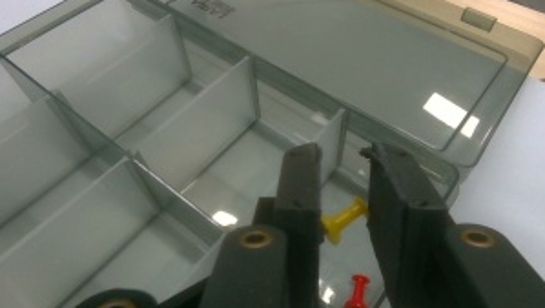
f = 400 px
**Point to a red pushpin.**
[358, 292]

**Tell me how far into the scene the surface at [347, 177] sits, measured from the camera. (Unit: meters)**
about 0.178 m

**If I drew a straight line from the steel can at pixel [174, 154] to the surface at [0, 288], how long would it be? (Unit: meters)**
not found

